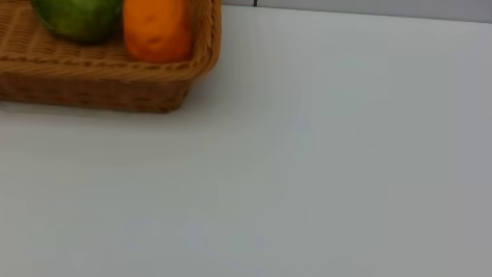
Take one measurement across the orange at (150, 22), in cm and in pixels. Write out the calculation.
Actual size ≈ 5.9 cm
Edge pixels: (123, 22), (191, 22)
Apparent size = 191 - 123 = 68 px
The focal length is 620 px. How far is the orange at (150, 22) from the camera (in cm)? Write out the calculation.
Distance = focal length · actual size / apparent size = 620 · 5.9 / 68 = 53.8 cm
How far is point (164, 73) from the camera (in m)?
0.489
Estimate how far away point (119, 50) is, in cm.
58.8
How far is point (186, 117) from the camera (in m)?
0.550
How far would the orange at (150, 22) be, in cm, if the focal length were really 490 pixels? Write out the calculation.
Distance = focal length · actual size / apparent size = 490 · 5.9 / 68 = 42.5 cm
